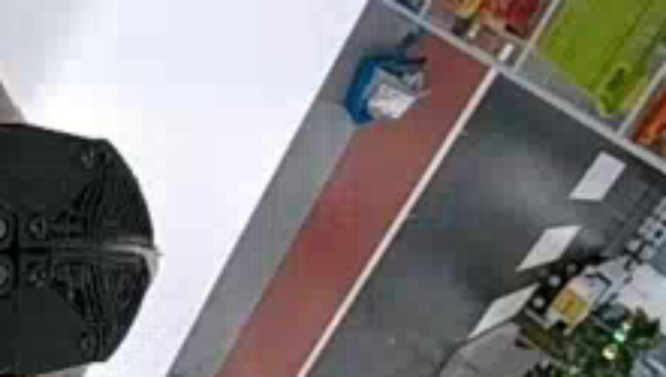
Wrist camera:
- the spot at pixel (x=333, y=275) z-depth: 10.6 feet
- the spot at pixel (x=393, y=101) camera depth: 7.5 feet
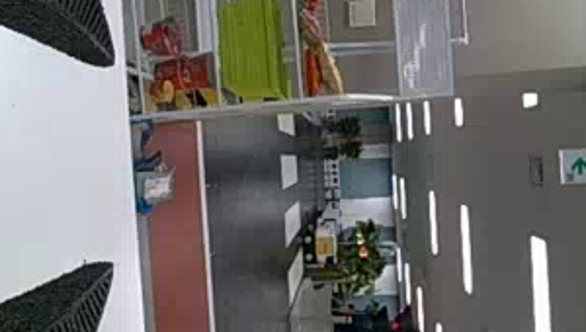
- the spot at pixel (x=139, y=299) z-depth: 1.6 feet
- the spot at pixel (x=514, y=249) camera depth: 14.5 feet
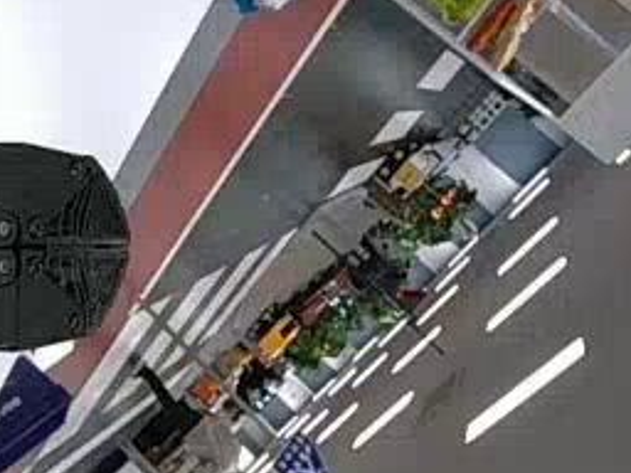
- the spot at pixel (x=454, y=75) z-depth: 26.6 feet
- the spot at pixel (x=538, y=422) camera depth: 12.1 feet
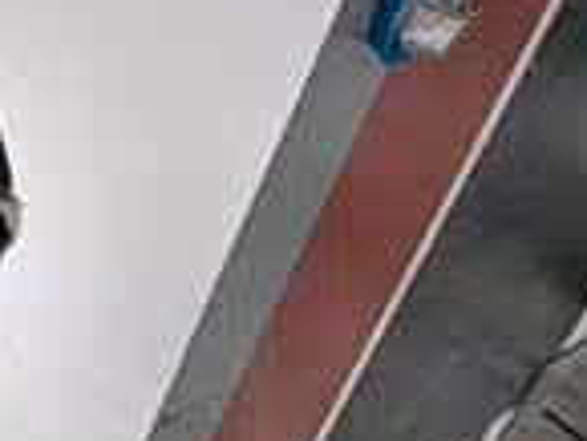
- the spot at pixel (x=556, y=18) z-depth: 10.5 feet
- the spot at pixel (x=6, y=111) camera depth: 1.6 feet
